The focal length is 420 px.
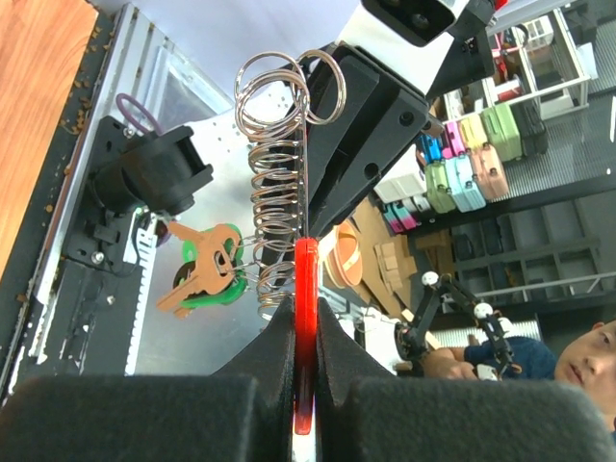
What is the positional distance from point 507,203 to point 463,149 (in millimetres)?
635

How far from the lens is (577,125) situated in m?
3.545

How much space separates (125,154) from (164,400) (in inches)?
17.04

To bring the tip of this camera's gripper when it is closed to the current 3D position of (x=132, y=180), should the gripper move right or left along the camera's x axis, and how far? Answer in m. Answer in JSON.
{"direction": "left", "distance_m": 0.181}

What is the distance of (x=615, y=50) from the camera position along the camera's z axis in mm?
3505

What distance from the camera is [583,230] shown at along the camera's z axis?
3.748 m

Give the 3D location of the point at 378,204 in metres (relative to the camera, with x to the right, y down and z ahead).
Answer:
(0.624, -0.234, 3.679)

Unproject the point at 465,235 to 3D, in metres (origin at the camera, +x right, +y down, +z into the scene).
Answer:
(1.952, 0.054, 5.141)

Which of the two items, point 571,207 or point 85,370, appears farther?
point 571,207

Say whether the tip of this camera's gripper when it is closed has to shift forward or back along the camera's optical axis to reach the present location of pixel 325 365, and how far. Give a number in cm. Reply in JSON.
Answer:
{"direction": "back", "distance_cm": 6.5}

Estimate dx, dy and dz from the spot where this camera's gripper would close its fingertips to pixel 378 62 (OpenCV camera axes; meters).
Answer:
(0.039, -0.112, 0.078)

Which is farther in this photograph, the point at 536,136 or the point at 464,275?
the point at 464,275

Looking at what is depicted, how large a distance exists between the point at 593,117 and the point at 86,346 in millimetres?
4207

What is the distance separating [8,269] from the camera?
1.342ft

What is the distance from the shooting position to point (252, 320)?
70.3 cm

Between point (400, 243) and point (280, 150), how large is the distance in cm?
379.3

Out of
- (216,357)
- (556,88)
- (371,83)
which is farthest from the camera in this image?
(556,88)

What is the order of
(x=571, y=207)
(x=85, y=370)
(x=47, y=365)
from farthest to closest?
(x=571, y=207), (x=85, y=370), (x=47, y=365)

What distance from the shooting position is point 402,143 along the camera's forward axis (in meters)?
0.225

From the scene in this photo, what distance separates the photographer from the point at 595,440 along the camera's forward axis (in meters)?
0.031

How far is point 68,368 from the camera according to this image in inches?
16.64

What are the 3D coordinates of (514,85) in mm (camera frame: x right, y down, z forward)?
(1813, -1281, 3629)

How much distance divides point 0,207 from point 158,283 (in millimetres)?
201

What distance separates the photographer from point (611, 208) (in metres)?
3.572

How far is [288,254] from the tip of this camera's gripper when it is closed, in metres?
0.038

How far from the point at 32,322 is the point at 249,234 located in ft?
1.289

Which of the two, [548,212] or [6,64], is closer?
[6,64]
